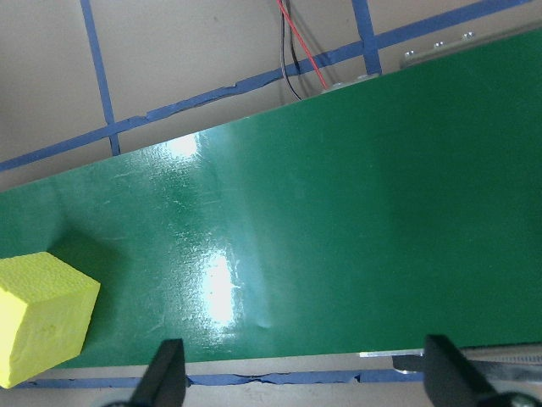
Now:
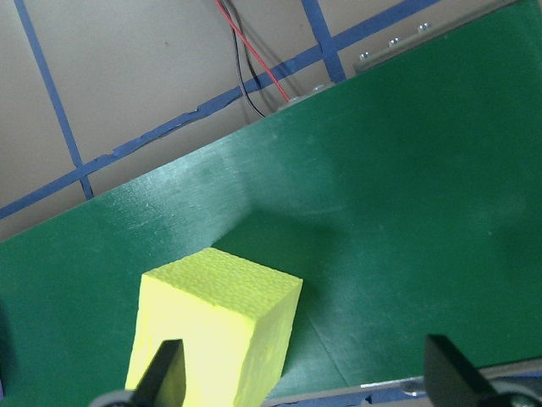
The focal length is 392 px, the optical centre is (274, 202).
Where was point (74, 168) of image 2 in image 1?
[105, 125]
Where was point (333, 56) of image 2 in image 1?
[373, 53]
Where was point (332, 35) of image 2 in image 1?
[375, 33]
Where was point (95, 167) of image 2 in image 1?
[126, 127]
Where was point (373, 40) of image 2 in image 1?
[413, 43]
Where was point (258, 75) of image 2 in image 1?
[299, 60]
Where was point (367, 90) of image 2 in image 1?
[408, 84]
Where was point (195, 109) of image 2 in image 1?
[233, 85]
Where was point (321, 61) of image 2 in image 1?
[361, 57]
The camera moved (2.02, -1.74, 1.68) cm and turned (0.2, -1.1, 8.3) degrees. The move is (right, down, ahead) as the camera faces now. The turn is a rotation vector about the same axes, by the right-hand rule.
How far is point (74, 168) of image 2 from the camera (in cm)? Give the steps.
Same point in image 1: (105, 125)
Lens distortion: small
Corrected for the turn = (105, 125) rotated by (-0.2, 1.1, -8.3) degrees = (105, 151)
Disparity in x = 105 - 74 = 31 px
Pixels from centre = 105 - 274 = -169 px
Depth = (focal length · move right - pixels from centre · move ahead) / disparity = (392 · 2.02 - (-169) · 1.68) / 31 = (791.84 - (-283.92)) / 31 = 1075.76 / 31 = 34.7 cm
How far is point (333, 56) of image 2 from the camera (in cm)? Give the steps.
Same point in image 1: (373, 53)
Lens distortion: small
Corrected for the turn = (373, 53) rotated by (-0.2, 1.1, -8.3) degrees = (358, 41)
Disparity in x = 358 - 333 = 25 px
Pixels from centre = 358 - 274 = 84 px
Depth = (focal length · move right - pixels from centre · move ahead) / disparity = (392 · 2.02 - 84 · 1.68) / 25 = (791.84 - 141.12) / 25 = 650.72 / 25 = 26.0 cm
